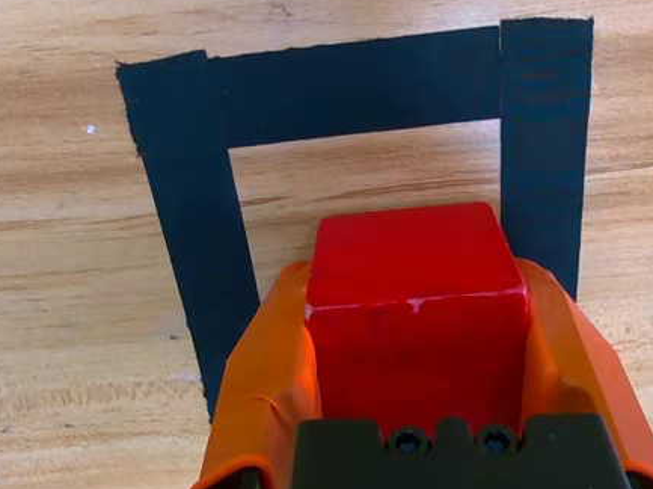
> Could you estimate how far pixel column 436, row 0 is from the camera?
~0.122m.
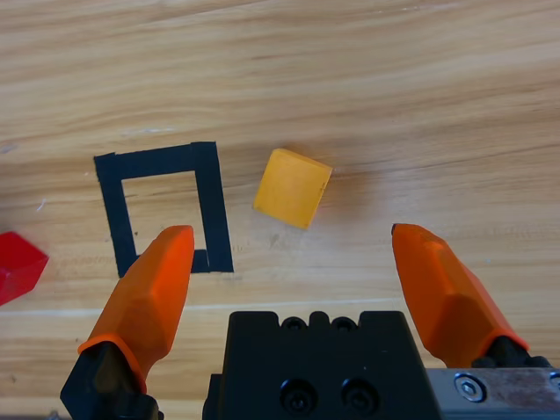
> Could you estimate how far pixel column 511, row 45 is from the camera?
~0.216m.
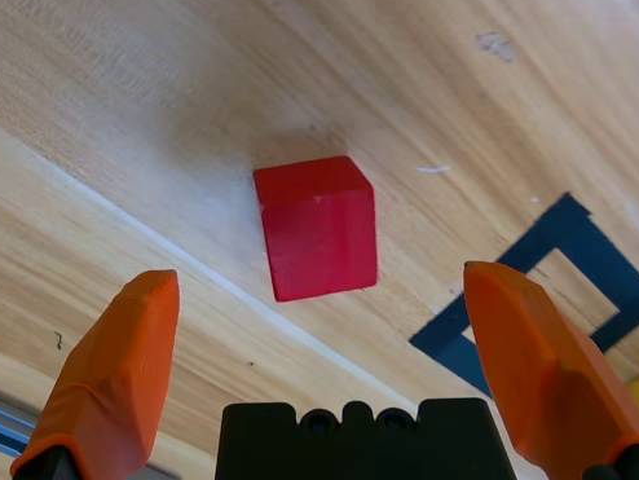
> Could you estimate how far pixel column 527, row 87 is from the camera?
~0.215m.
